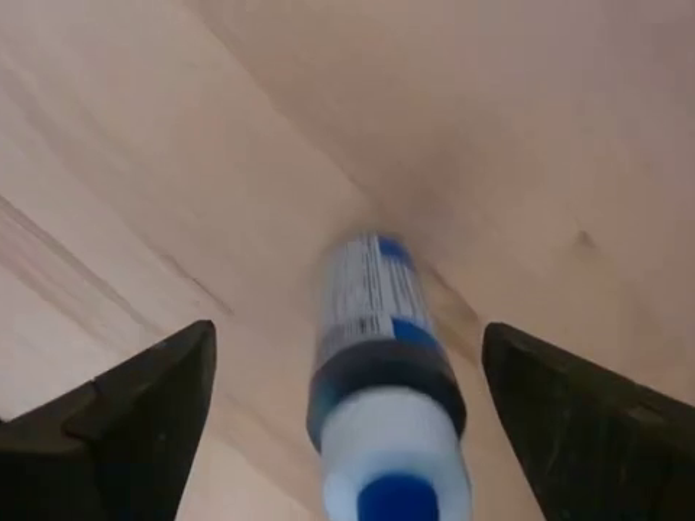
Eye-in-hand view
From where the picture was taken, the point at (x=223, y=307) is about 0.202 m away.
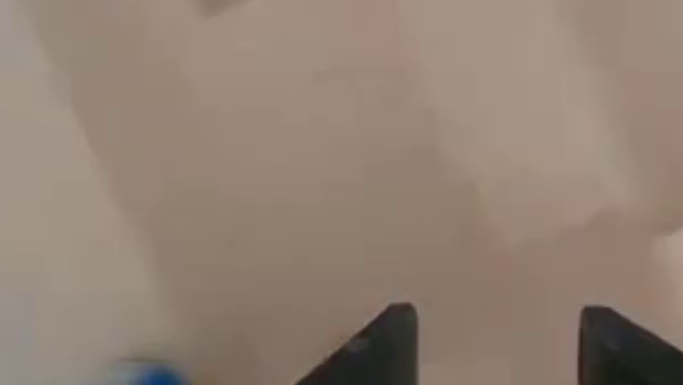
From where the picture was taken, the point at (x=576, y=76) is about 0.243 m away.
